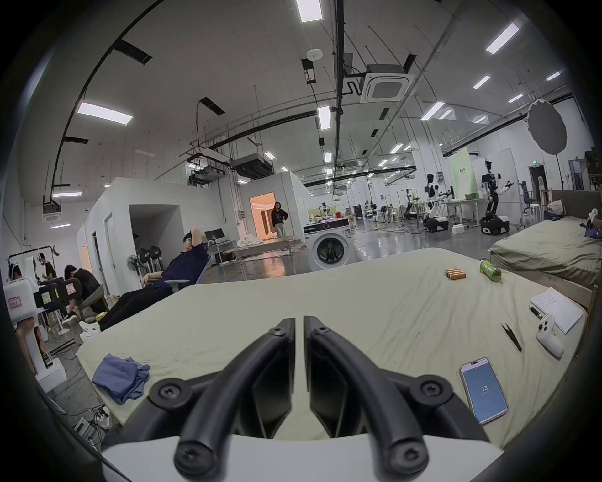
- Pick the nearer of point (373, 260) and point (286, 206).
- The nearer one is point (373, 260).
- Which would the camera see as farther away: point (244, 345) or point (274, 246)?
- Point (274, 246) lies farther out.
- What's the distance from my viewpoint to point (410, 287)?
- Looks like 2.0ft.
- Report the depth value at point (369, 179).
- That's 25.6ft.
